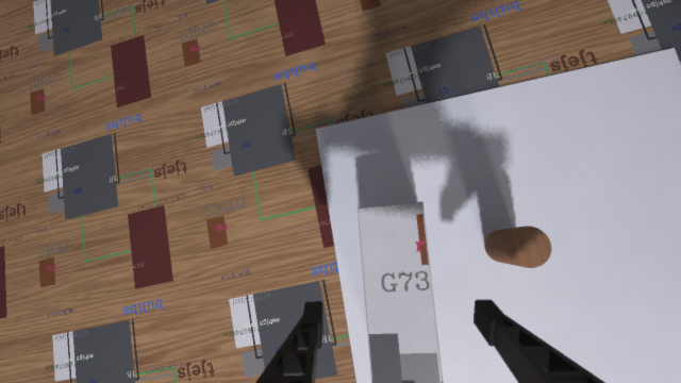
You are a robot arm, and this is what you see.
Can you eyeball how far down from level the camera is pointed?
77°
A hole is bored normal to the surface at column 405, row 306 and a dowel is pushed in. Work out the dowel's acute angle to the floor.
90°
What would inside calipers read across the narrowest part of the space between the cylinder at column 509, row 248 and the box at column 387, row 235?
41 mm
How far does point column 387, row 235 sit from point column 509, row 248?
65 mm
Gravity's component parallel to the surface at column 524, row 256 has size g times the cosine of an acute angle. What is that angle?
90°
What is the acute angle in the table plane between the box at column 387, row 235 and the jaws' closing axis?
86°
